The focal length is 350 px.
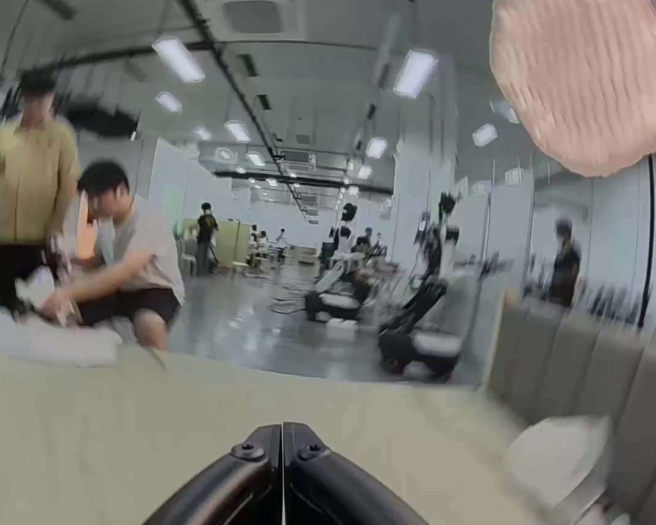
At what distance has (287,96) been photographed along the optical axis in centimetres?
697.6

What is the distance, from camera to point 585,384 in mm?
675

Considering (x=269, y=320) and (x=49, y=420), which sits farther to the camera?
(x=269, y=320)

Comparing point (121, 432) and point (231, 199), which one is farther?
point (231, 199)

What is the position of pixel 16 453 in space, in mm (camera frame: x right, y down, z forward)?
(-540, 338, 375)

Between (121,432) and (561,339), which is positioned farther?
(561,339)

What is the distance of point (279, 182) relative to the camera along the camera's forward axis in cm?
700.3

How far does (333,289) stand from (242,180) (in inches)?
143.56

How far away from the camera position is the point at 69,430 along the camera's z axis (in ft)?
1.669

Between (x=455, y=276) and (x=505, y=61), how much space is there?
1.758 meters

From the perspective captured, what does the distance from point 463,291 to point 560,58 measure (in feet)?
10.424

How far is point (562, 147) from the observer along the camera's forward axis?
1154 millimetres

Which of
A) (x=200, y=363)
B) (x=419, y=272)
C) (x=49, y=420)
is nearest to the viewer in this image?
(x=49, y=420)

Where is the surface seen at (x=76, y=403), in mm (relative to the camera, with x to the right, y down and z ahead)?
(-575, 327, 612)

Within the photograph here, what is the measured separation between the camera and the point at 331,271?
14.551ft

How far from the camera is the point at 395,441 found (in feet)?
2.530

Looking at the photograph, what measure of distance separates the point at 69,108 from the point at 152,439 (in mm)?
7350

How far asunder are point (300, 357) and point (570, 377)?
2.390 meters

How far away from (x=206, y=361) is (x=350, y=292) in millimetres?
3571

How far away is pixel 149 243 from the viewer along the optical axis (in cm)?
145.9

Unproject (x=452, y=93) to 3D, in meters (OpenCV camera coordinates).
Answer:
(2.440, -3.216, 5.928)

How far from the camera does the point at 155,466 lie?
0.502 meters

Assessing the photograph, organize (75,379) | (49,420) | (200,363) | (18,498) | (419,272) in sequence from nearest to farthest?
(18,498), (49,420), (75,379), (200,363), (419,272)
